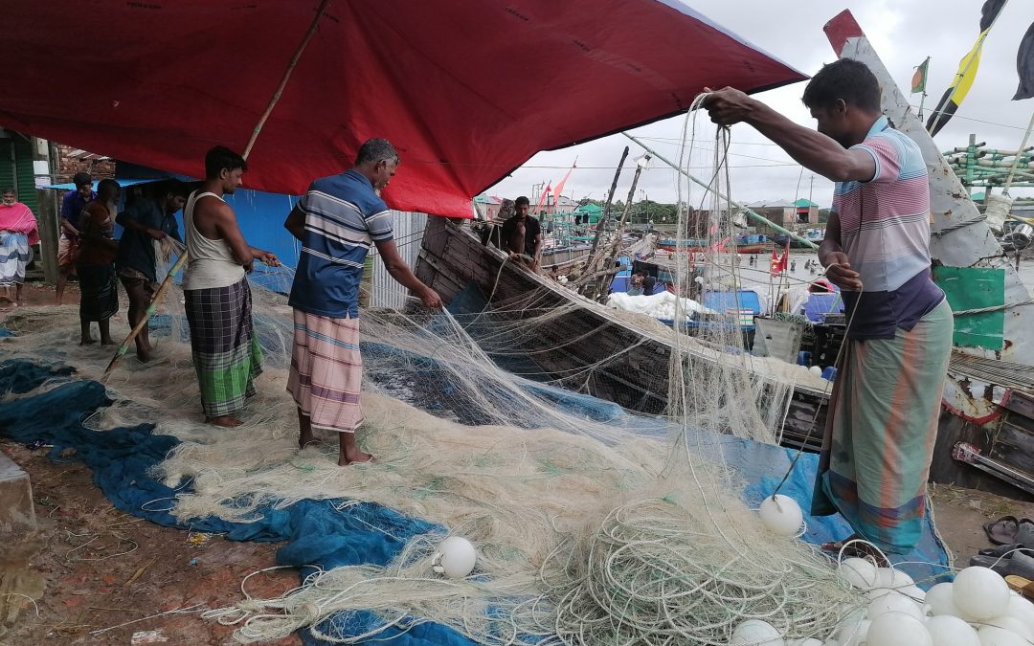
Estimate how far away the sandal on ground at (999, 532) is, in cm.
331.4
